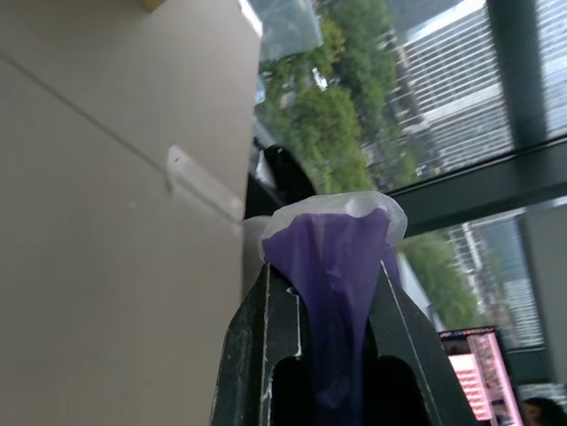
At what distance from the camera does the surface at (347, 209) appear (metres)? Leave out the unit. 0.077
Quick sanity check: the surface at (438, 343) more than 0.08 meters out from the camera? No
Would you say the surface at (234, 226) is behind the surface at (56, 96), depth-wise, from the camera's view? Yes
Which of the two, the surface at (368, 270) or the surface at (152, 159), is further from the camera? surface at (152, 159)
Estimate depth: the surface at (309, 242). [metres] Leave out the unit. 0.072
